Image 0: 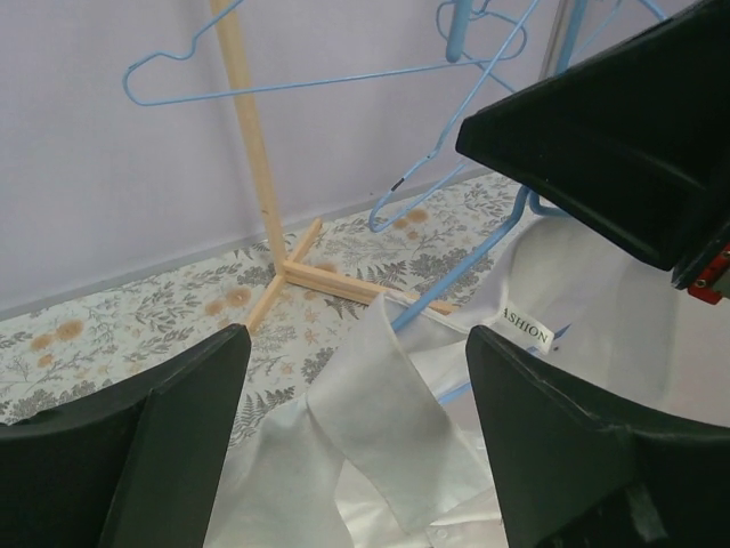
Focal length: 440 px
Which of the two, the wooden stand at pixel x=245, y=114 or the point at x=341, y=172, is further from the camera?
The point at x=341, y=172, I'd say.
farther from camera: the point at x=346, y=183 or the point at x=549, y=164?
I'd go with the point at x=346, y=183.
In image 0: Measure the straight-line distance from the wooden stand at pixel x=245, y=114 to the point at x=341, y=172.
Estimated: 32.0cm.
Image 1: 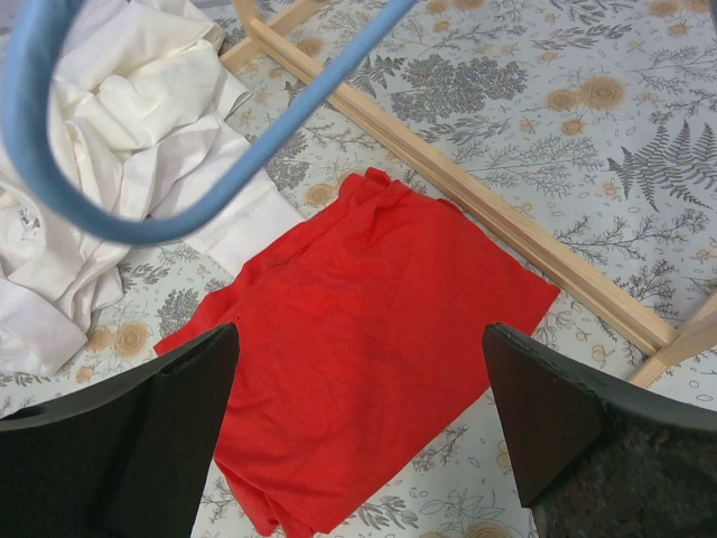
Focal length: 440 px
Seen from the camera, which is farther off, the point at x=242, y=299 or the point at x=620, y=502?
The point at x=242, y=299 is further.
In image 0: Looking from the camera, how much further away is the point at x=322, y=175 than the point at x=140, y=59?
Approximately 24.4cm.
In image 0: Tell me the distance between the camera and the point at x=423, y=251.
Roughly 78.1cm.
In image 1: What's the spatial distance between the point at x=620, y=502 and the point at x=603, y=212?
About 39.9cm.
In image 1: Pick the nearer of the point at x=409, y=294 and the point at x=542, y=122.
The point at x=409, y=294.
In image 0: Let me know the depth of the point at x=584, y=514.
I'd say 7.2cm.
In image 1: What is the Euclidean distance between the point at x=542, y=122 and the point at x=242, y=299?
I get 36.2cm.
